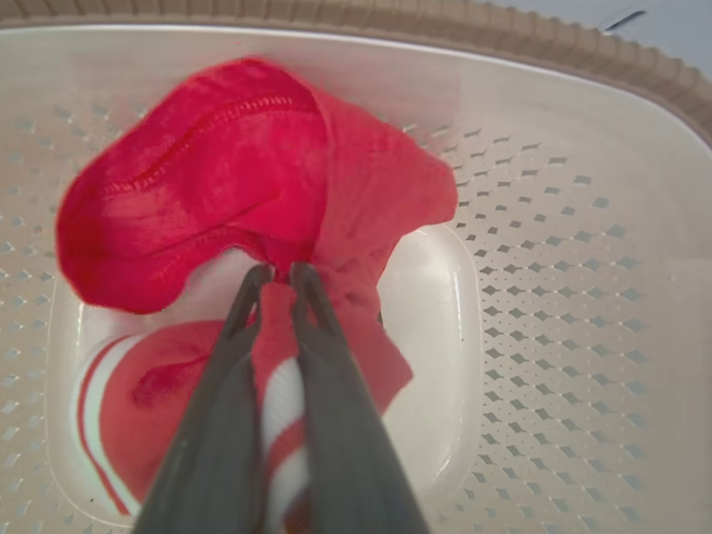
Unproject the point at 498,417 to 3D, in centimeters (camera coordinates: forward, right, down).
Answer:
(25.4, 8.2, 8.8)

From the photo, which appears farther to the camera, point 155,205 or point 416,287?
point 416,287

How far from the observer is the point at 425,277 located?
0.887ft

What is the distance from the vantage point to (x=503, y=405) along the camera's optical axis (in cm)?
25.2

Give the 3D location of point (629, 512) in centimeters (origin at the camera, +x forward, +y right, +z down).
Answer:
(18.2, 11.2, 10.1)

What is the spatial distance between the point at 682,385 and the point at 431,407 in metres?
0.13

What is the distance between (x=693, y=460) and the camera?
16.6 cm

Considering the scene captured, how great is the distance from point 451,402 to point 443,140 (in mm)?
172

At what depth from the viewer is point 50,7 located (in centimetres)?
9.0

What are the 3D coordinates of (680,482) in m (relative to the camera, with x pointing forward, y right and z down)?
(0.169, 0.122, 0.081)

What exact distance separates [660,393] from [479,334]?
0.10 meters

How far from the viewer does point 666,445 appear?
175mm

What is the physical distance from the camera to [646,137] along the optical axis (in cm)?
15.1

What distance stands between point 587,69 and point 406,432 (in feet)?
0.70

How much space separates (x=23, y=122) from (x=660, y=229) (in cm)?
23.9

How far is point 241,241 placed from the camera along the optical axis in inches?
5.62

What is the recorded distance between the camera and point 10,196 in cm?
13.9

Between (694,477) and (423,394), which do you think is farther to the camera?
(423,394)

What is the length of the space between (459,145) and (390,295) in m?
0.11

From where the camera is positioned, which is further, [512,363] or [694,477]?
[512,363]

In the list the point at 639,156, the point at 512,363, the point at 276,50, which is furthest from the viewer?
the point at 512,363

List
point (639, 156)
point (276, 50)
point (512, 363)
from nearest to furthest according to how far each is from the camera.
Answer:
point (276, 50), point (639, 156), point (512, 363)

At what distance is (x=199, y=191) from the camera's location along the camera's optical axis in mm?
131
